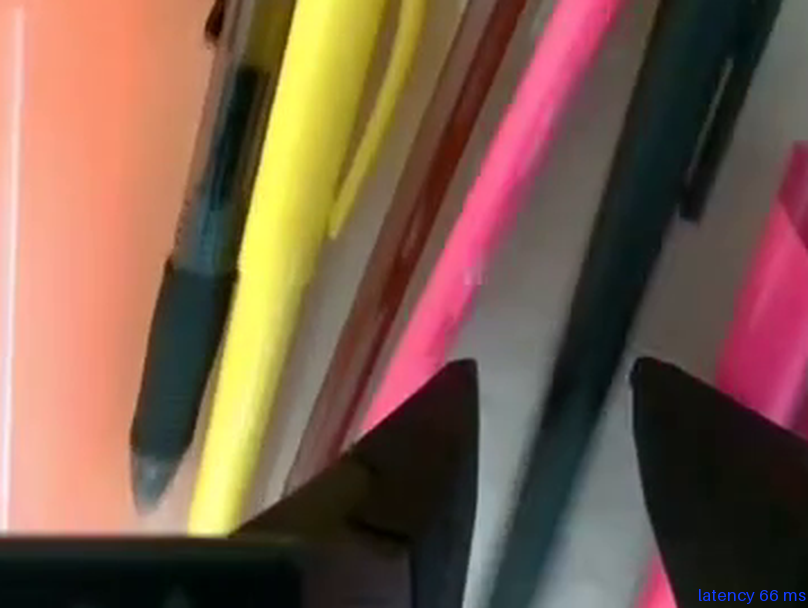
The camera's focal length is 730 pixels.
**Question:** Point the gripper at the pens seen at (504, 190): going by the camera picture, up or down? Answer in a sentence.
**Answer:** For the fingers to point right at the pens seen at (504, 190), the wrist-cam view says move up.

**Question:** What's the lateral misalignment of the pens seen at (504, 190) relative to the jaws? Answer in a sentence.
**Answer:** For the fingers to line up with the pens seen at (504, 190), the hand should shift 0.008 metres to the left.

